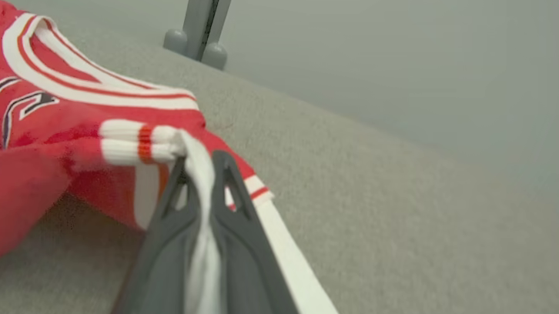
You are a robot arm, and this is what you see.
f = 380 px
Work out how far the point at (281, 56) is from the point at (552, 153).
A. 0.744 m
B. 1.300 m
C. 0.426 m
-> C
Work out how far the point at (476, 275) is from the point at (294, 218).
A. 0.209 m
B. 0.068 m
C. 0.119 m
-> C
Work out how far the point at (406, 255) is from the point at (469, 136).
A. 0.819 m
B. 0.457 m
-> B
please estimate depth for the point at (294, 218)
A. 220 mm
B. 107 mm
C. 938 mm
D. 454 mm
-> A
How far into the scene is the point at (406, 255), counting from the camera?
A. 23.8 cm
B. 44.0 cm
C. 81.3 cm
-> A
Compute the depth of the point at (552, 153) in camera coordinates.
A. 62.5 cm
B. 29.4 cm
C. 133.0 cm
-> A
